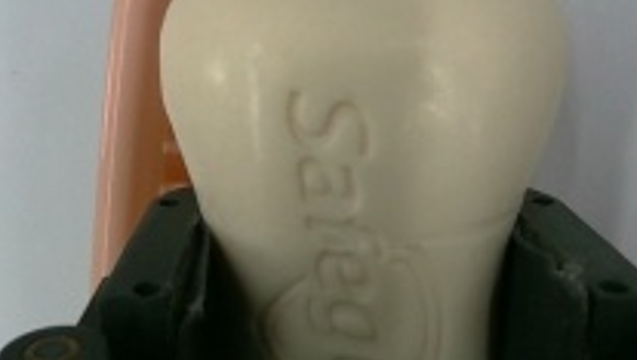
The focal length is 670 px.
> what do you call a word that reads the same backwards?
A palindrome
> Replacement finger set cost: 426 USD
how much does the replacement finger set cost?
426 USD
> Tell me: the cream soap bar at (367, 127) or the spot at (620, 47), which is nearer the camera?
The cream soap bar at (367, 127).
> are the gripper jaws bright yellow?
No, they're black
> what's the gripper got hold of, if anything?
A cream bar of soap
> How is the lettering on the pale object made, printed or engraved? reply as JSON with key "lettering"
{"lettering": "engraved"}
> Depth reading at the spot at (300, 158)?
Depth: 3.1 inches.
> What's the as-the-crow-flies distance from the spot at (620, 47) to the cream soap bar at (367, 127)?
3.2 inches or so.
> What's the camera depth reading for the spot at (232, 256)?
Depth: 3.4 inches.
